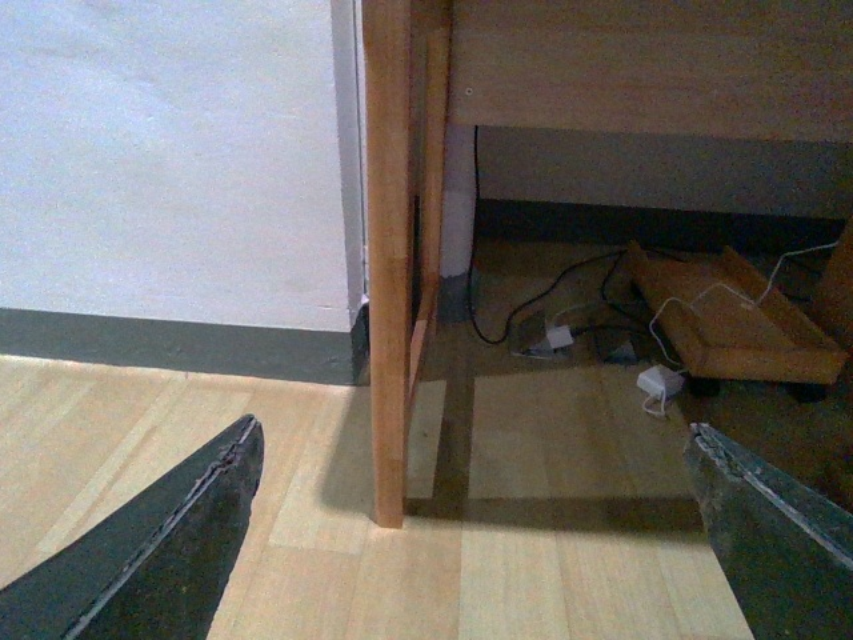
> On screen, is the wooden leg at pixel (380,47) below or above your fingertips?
Above
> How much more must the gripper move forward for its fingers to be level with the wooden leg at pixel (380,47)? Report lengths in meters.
0.377
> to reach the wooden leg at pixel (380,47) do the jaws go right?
No
